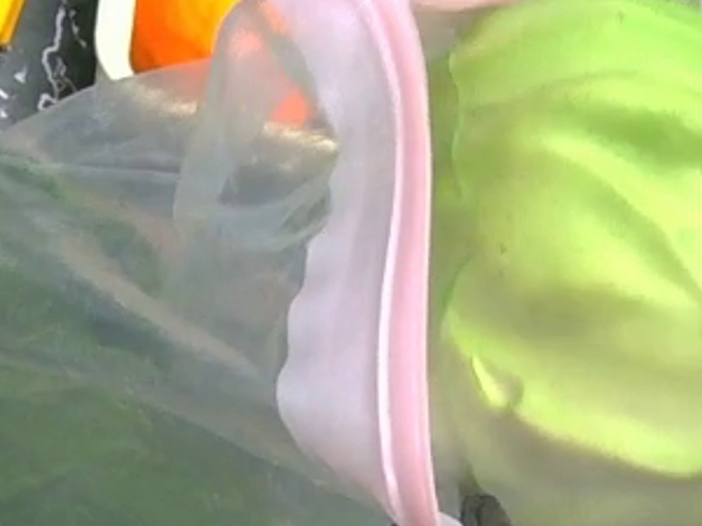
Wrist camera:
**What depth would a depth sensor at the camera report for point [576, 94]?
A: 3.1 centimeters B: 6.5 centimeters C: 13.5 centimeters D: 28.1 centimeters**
C

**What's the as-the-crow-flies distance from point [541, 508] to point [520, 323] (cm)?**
2.7 centimeters

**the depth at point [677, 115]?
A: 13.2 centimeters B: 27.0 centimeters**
A

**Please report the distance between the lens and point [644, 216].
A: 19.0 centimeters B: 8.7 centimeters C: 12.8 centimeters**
C

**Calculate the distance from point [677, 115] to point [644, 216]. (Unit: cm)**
1.4 centimeters

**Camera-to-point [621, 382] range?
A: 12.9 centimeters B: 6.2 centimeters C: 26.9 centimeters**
A

